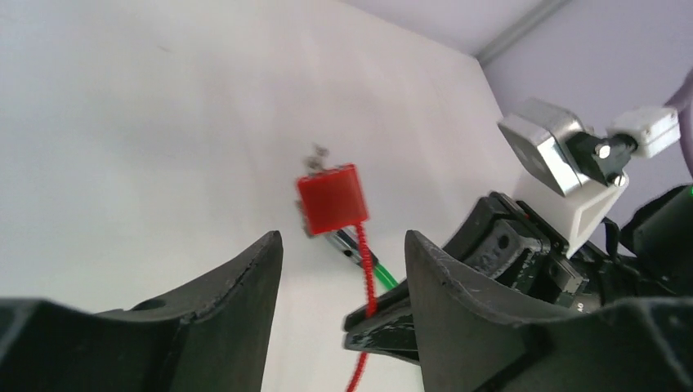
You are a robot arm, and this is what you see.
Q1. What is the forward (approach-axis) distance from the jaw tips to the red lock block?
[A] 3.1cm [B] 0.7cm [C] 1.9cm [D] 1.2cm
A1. A

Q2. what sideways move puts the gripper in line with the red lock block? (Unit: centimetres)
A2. Left: 0.6cm.

